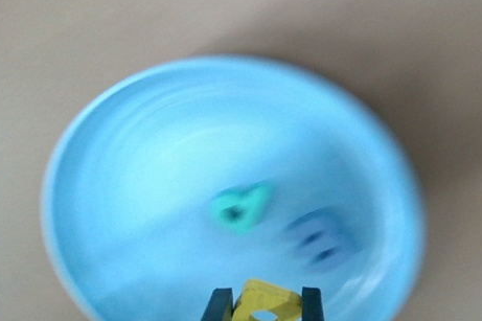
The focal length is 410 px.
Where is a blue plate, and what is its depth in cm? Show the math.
Location: (196, 137)
Endpoints: (41, 211), (418, 192)
Apparent span = sqrt((418 - 41)^2 + (211 - 192)^2) = 377 px
Real span: about 20.3 cm
Depth = focal length * real span / apparent span = 410 * 20.3 / 377 = 22.1 cm
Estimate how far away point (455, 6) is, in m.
0.191
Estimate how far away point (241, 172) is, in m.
0.219
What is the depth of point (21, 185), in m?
0.236
